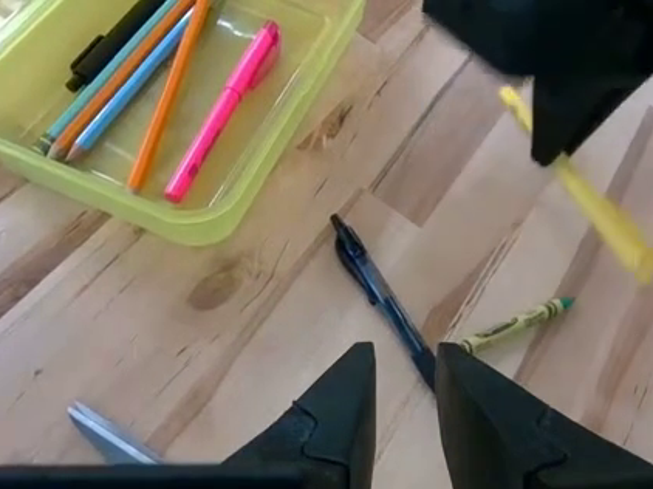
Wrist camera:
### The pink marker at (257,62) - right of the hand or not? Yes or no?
no

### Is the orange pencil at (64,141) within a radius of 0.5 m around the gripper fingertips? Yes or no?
yes

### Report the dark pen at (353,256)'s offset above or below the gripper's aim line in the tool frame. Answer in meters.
down by 0.024 m

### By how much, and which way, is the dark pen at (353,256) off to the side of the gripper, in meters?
left by 0.017 m

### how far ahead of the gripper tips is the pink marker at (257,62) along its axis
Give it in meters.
0.223 m

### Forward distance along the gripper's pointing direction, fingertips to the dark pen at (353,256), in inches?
6.5 in

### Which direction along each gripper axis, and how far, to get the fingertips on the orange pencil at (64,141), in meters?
left by 0.165 m / up by 0.037 m / forward by 0.166 m

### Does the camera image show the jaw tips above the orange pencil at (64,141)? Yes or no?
no

